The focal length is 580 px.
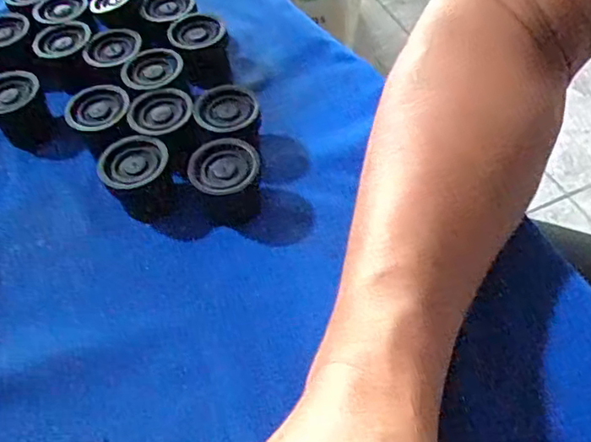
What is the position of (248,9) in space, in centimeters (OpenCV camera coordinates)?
(-3.2, -14.2, 39.1)

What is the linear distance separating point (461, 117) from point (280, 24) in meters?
0.174

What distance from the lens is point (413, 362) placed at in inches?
7.39

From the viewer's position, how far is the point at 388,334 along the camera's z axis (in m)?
0.190

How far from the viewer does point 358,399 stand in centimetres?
17.7

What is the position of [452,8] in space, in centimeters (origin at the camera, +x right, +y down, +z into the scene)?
(7.6, -10.4, 28.3)

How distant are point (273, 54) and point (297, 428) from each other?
0.840ft

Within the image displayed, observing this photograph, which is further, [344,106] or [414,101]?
[344,106]

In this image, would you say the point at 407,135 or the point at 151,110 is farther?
the point at 151,110

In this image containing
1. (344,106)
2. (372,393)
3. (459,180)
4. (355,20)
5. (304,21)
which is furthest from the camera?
(355,20)

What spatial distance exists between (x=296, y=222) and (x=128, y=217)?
90 millimetres

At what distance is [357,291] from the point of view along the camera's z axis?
0.683 feet

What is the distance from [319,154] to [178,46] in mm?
103

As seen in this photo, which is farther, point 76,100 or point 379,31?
point 379,31

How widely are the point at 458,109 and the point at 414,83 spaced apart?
0.078 ft

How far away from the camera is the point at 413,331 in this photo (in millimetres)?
194

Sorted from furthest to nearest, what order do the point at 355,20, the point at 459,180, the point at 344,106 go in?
the point at 355,20 > the point at 344,106 > the point at 459,180

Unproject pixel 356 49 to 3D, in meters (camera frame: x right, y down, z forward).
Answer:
(0.140, -0.394, 1.331)

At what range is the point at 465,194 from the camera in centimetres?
23.8

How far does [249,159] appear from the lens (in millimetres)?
291

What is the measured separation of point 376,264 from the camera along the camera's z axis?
21.1 centimetres

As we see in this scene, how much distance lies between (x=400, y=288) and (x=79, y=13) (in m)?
0.277

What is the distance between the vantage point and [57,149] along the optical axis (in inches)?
13.10
